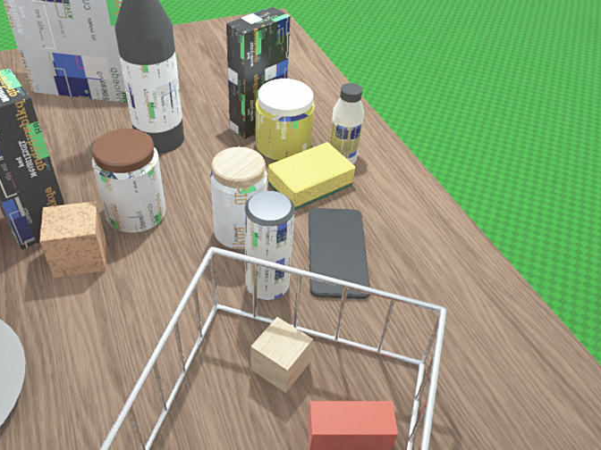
Depth estimate for the spot at pixel (481,142), please. Use centimeters. -> 215.4 cm
What's the spatial distance between the bottle at (347,121) and the spot at pixel (163,317), in centimeters? -> 37.0 cm
Can you tell how far the bottle at (347,121) is from the camera, in centimeters? -> 81.4 cm
Which has more distance from the camera: the spot at pixel (7,58) or the block at (351,426)? -> The spot at pixel (7,58)
